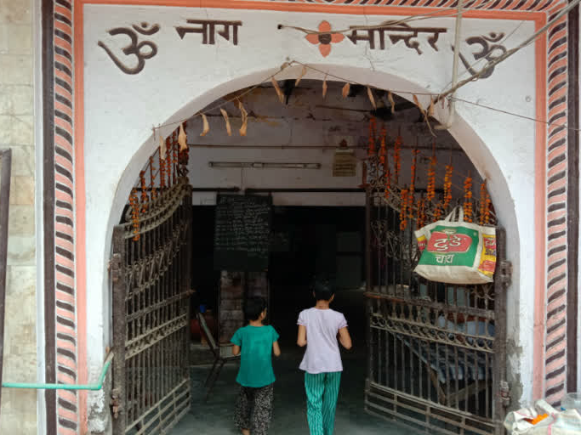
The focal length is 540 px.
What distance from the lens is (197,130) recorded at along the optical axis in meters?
6.12

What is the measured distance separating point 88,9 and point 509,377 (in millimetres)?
3702

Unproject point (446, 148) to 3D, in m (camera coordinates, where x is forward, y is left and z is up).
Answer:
(6.27, -1.81, 0.80)

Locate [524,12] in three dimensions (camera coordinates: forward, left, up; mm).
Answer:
(3625, -1573, 1381)

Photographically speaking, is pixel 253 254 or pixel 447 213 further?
pixel 253 254

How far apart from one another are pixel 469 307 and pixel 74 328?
269 centimetres

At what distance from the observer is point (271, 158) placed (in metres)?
6.27

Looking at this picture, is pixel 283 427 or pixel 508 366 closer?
pixel 508 366

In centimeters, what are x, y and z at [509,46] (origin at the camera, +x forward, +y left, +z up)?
(364, -148, 116)

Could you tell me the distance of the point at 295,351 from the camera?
7074 millimetres

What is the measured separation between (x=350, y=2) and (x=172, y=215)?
204 centimetres

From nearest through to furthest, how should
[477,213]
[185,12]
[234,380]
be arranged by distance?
[185,12]
[477,213]
[234,380]

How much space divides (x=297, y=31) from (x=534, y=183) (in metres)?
1.89

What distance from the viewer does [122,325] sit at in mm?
3515

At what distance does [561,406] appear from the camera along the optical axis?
3539mm

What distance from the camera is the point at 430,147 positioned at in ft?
21.0

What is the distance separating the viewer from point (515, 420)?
332cm

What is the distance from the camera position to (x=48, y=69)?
10.8 feet

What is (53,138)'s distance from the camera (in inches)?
130

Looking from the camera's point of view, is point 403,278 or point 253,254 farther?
point 253,254

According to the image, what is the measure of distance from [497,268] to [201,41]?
8.25ft

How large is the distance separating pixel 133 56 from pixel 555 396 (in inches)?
140

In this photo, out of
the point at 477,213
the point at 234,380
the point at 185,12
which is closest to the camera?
the point at 185,12
